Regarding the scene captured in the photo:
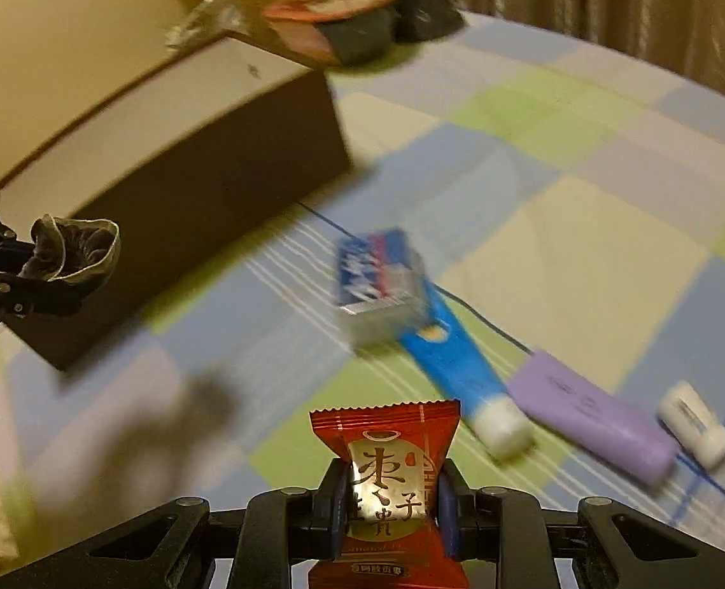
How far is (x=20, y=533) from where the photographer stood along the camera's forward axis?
0.280 m

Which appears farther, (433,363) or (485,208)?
(485,208)

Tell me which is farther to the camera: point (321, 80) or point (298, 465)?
point (321, 80)

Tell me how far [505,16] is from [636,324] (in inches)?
65.04

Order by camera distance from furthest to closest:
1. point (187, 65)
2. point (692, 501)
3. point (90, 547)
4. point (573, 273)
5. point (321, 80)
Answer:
point (187, 65), point (321, 80), point (573, 273), point (692, 501), point (90, 547)

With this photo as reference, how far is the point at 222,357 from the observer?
1.124 feet

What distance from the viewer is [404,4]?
57.0 centimetres

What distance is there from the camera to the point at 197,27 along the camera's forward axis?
1.153 metres

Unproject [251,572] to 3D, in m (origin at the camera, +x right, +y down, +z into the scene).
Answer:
(-0.017, 0.040, 0.060)

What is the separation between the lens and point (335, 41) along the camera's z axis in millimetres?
551

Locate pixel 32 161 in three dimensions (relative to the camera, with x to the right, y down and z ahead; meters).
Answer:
(-0.395, -0.173, 0.453)

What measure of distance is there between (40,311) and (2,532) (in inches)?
9.64

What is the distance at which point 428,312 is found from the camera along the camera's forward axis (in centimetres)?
30.3

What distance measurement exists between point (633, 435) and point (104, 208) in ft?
1.277

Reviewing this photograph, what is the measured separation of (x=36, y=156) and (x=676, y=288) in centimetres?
65.8

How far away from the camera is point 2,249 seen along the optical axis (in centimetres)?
20.6

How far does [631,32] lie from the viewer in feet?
3.914

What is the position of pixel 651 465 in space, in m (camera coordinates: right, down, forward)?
(0.151, 0.086, 0.202)

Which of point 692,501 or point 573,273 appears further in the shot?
point 573,273

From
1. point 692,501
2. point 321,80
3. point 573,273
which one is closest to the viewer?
point 692,501

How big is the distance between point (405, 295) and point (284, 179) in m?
0.189

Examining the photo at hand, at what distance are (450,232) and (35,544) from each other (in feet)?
1.386

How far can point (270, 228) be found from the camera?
42.2cm
